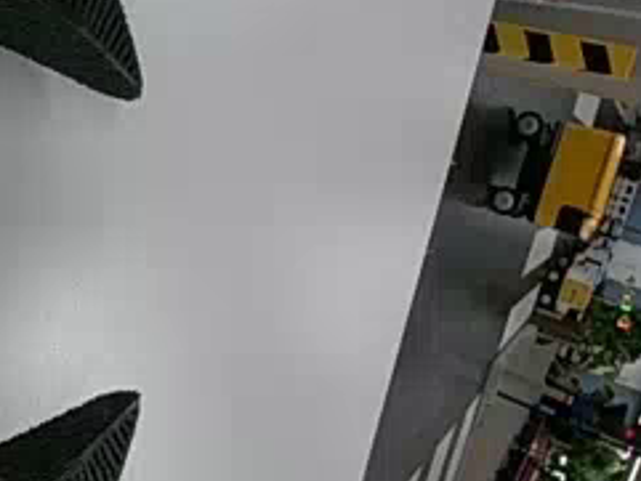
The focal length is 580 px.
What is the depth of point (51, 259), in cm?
19.2
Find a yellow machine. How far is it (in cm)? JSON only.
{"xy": [591, 147], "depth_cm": 376.3}
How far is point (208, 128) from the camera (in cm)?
23.8
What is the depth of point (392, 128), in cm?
39.1
